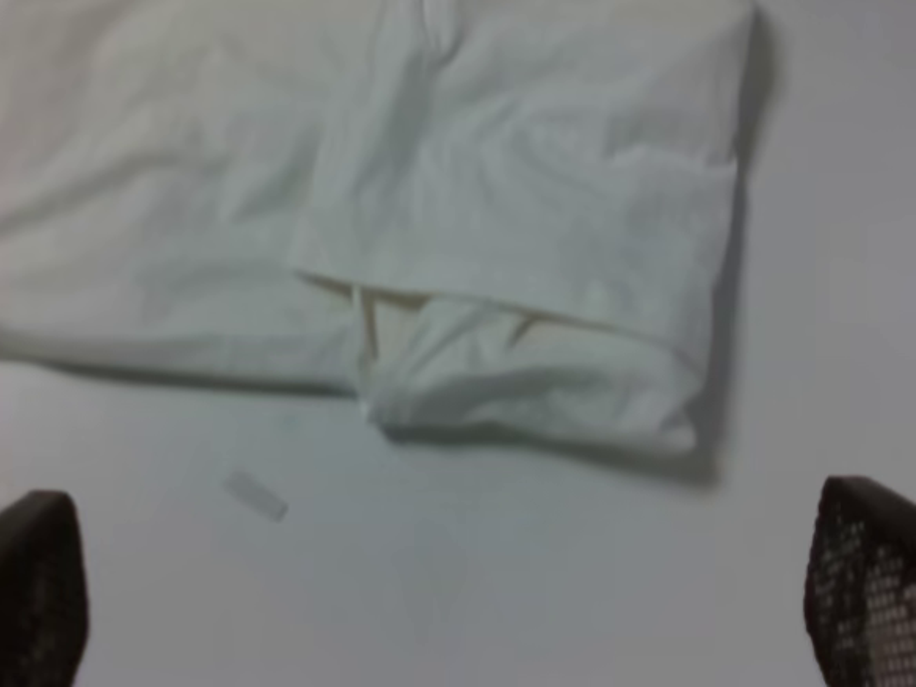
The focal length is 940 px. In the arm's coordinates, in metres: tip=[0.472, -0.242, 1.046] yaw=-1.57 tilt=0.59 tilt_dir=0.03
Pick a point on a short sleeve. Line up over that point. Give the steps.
Short sleeve: pixel (381, 168)
Spot straight below the gripper: (432, 523)
Offset right in the picture ~ -0.023 m
Offset up in the picture ~ 0.165 m
Picture right, in the arm's axes = (cos(yaw), sin(yaw)) = (cos(-1.57), sin(-1.57)) = (0.001, -1.000)
Picture up, in the arm's axes = (-sin(yaw), cos(yaw)) = (1.000, 0.001)
Move = offset right * picture right + offset up * picture up = -0.023 * (0.001, -1.000) + 0.165 * (1.000, 0.001) = (0.165, 0.023) m
New position = tip + move = (0.472, -0.242) + (0.165, 0.023) = (0.637, -0.219) m
Distance to move = sqrt(0.165**2 + 0.023**2) = 0.167 m
Lined up to begin with (within 0.02 m)? 0.167 >= 0.02, so no
